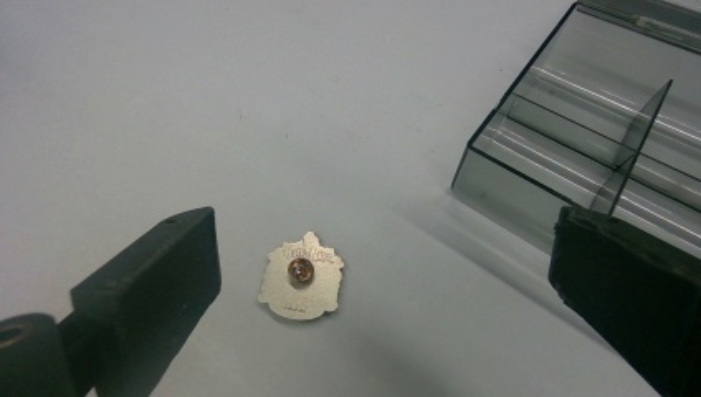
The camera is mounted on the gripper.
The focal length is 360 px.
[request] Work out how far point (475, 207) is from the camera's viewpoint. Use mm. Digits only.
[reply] 178
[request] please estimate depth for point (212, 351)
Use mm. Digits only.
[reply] 145
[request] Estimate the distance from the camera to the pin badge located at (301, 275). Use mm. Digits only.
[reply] 156
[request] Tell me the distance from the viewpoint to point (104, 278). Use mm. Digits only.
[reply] 60
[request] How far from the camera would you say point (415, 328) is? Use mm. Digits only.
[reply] 150
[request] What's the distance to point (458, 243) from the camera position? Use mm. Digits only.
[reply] 169
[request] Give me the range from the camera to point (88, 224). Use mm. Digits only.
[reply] 175
